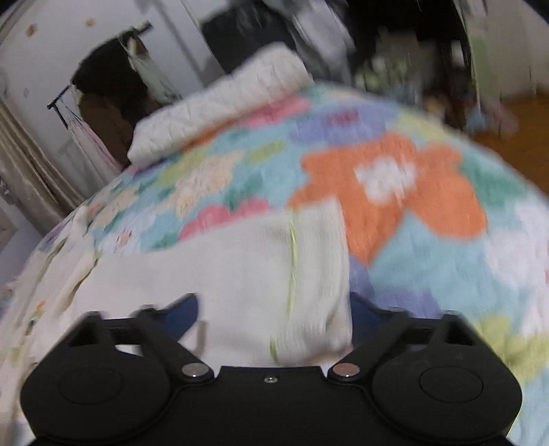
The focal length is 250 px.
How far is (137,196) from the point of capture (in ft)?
1.478

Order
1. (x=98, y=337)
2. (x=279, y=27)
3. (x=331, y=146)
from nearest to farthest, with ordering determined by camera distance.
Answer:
(x=98, y=337)
(x=331, y=146)
(x=279, y=27)

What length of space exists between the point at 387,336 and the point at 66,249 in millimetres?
611

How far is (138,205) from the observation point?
40.4cm

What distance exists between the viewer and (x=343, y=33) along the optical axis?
0.789 metres

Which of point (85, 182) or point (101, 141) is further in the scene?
point (85, 182)

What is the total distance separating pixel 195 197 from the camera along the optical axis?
312 millimetres

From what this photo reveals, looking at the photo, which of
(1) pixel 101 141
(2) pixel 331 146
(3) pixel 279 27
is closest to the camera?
(2) pixel 331 146

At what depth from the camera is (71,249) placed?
0.415m

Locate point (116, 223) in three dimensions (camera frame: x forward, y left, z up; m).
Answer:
(0.393, 0.271, 0.028)

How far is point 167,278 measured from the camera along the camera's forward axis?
0.213 meters

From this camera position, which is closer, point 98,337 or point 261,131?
point 98,337

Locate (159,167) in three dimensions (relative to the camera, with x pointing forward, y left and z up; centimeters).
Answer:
(52.7, 25.2, 16.3)

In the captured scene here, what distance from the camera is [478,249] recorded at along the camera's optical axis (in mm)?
111

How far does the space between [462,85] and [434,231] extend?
5.565 ft

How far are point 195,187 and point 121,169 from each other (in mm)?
916

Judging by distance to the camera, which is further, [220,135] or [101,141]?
[101,141]

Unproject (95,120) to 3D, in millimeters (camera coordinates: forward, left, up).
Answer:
(859, 790, 540)

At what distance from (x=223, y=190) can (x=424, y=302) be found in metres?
0.240

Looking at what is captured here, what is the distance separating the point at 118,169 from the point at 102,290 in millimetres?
964

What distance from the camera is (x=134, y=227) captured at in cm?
34.0

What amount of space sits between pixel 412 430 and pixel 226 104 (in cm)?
58.5

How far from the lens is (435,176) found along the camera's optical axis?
162 millimetres
